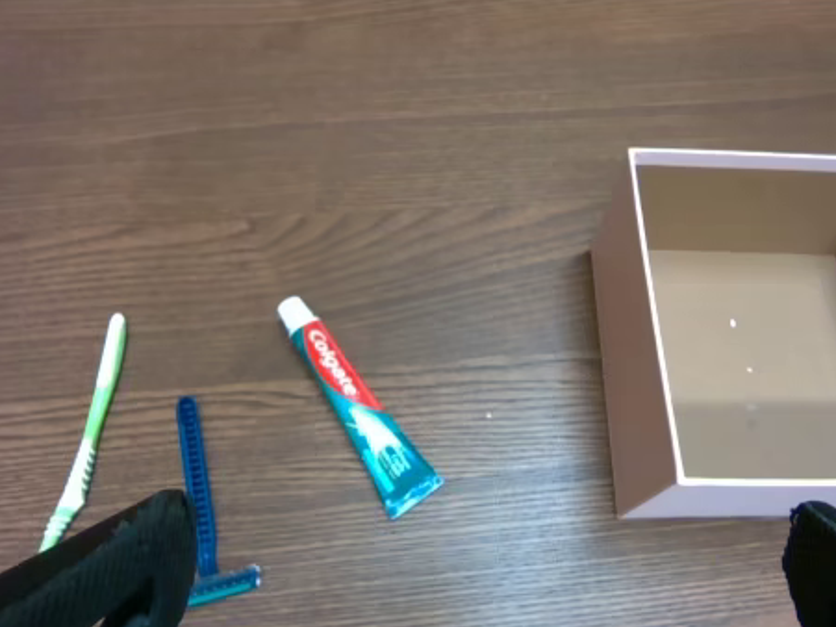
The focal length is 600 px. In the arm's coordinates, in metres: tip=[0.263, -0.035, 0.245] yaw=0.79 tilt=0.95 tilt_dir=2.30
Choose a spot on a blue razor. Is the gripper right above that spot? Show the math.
Blue razor: pixel (215, 585)
Spot straight below the gripper: (453, 596)
Gap right in the image ~ -0.122 m
Gap up in the image ~ 0.004 m
Image right, in the arm's axes = (cos(yaw), sin(yaw)) = (cos(0.79), sin(0.79)) = (0.704, 0.710)
Image up, in the arm's axes = (-sin(yaw), cos(yaw)) = (-0.710, 0.704)
Move = gap right * image right + gap up * image up = -0.122 * (0.704, 0.710) + 0.004 * (-0.710, 0.704) = (-0.089, -0.084) m
New position = tip + move = (0.263, -0.035) + (-0.089, -0.084) = (0.174, -0.119) m
Distance to move = sqrt((-0.089)**2 + (-0.084)**2) = 0.122 m
Lined up (within 0.02 m)? 0.122 >= 0.02, so no
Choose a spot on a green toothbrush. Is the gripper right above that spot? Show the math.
Green toothbrush: pixel (71, 503)
Spot straight below the gripper: (453, 596)
Gap right in the image ~ -0.208 m
Gap up in the image ~ 0.043 m
Image right, in the arm's axes = (cos(yaw), sin(yaw)) = (cos(0.79), sin(0.79)) = (0.704, 0.710)
Image up, in the arm's axes = (-sin(yaw), cos(yaw)) = (-0.710, 0.704)
Move = gap right * image right + gap up * image up = -0.208 * (0.704, 0.710) + 0.043 * (-0.710, 0.704) = (-0.177, -0.117) m
New position = tip + move = (0.263, -0.035) + (-0.177, -0.117) = (0.086, -0.152) m
Distance to move = sqrt((-0.177)**2 + (-0.117)**2) = 0.212 m
Lined up (within 0.02 m)? 0.212 >= 0.02, so no
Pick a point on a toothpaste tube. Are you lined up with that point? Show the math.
Toothpaste tube: pixel (405, 475)
Spot straight below the gripper: (453, 596)
Gap right in the image ~ -0.029 m
Gap up in the image ~ 0.060 m
Image right, in the arm's axes = (cos(yaw), sin(yaw)) = (cos(0.79), sin(0.79)) = (0.704, 0.710)
Image up, in the arm's axes = (-sin(yaw), cos(yaw)) = (-0.710, 0.704)
Move = gap right * image right + gap up * image up = -0.029 * (0.704, 0.710) + 0.060 * (-0.710, 0.704) = (-0.063, 0.022) m
New position = tip + move = (0.263, -0.035) + (-0.063, 0.022) = (0.200, -0.013) m
Distance to move = sqrt((-0.063)**2 + 0.022**2) = 0.067 m
Lined up (within 0.02 m)? 0.067 >= 0.02, so no
